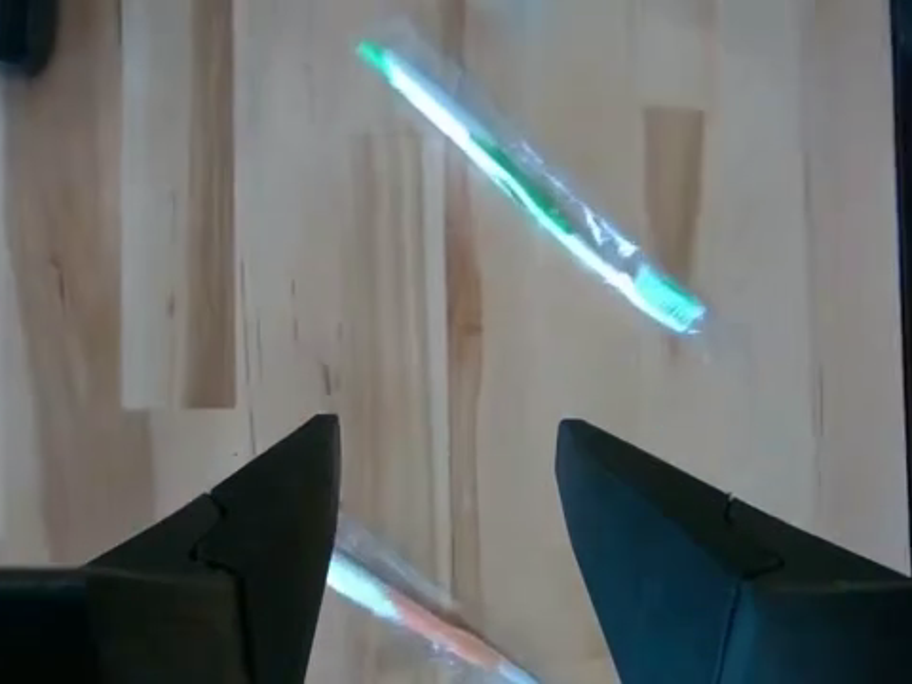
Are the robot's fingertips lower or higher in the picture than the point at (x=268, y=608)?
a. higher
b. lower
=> a
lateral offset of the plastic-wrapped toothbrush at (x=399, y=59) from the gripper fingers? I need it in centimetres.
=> Left by 0.8 cm.
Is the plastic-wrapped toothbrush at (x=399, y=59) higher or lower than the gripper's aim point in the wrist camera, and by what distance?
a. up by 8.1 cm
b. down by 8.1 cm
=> a
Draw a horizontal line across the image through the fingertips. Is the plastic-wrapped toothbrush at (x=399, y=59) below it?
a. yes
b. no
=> b
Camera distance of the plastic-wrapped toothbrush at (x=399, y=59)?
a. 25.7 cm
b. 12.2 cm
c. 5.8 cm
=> a
